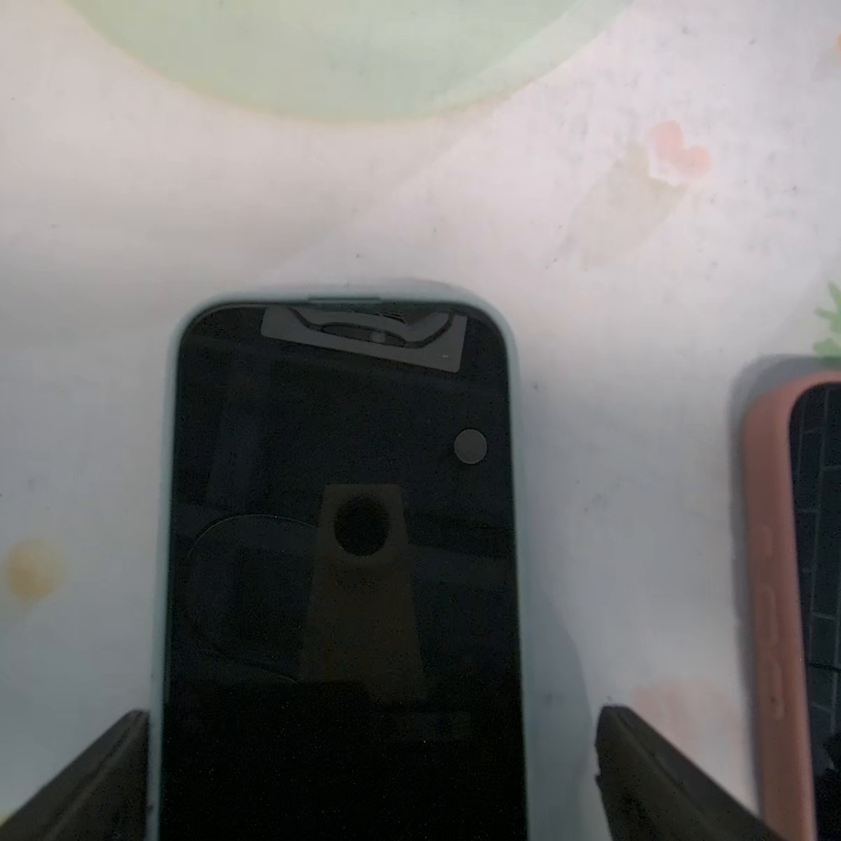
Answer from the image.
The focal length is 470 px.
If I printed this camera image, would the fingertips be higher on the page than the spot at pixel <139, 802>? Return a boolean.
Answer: True
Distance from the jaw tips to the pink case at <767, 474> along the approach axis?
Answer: 2.5 centimetres
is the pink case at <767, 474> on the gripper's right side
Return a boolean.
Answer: True
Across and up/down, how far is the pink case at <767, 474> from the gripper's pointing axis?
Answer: Right 8.4 centimetres / up 3.8 centimetres
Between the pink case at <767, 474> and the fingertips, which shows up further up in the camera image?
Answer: The pink case at <767, 474>
